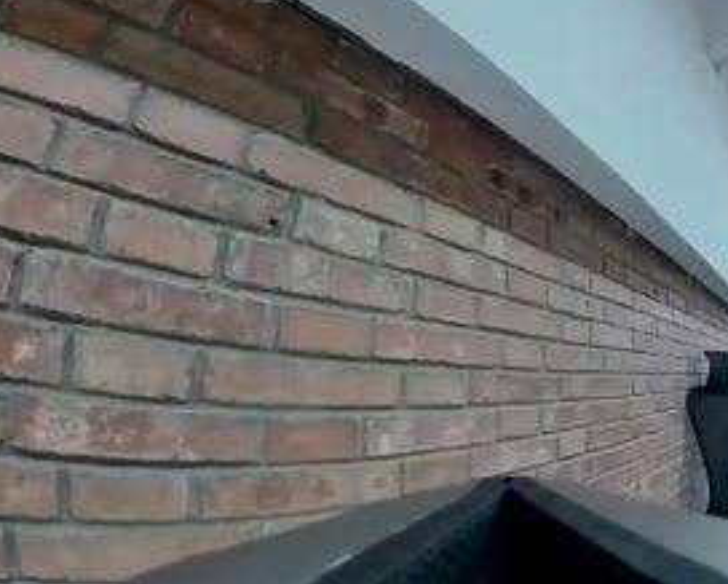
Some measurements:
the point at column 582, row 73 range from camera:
561 mm.
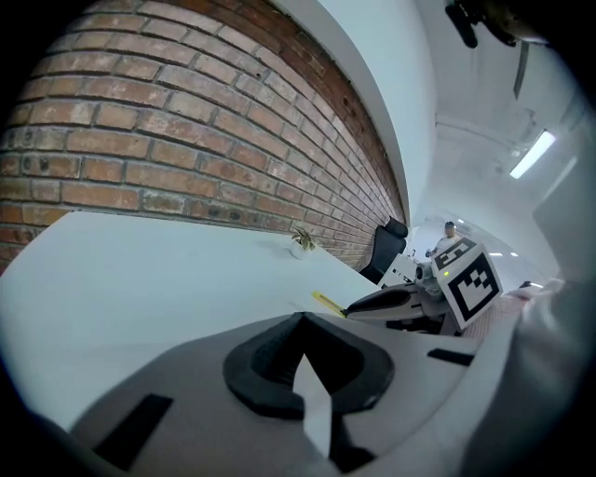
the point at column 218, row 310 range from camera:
153 mm.
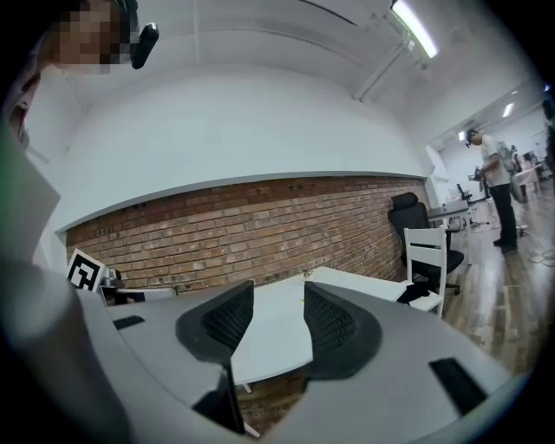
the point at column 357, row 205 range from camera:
1109 mm.
